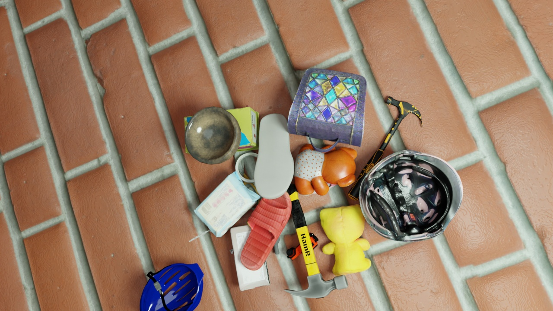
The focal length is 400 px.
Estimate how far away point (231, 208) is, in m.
1.135
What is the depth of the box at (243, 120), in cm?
120.4
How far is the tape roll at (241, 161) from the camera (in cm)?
120.0
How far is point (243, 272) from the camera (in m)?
1.132
